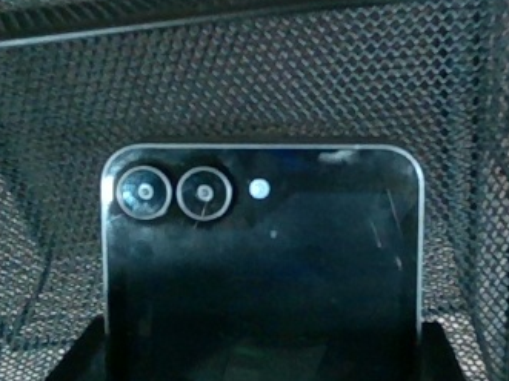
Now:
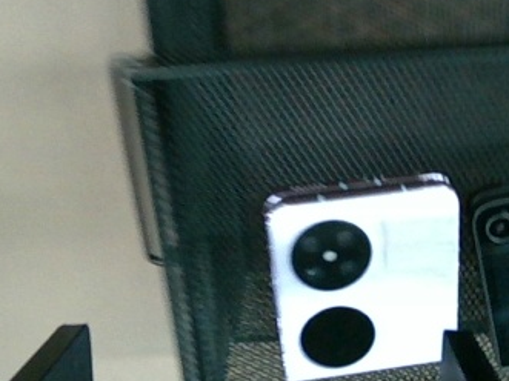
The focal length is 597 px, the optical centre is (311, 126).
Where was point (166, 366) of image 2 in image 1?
out of view
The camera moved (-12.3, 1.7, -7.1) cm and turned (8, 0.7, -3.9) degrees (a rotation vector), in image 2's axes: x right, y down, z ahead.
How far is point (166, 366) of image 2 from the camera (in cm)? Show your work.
In image 1: out of view, so can't triangulate
Depth by eye ≈ 43.6 cm
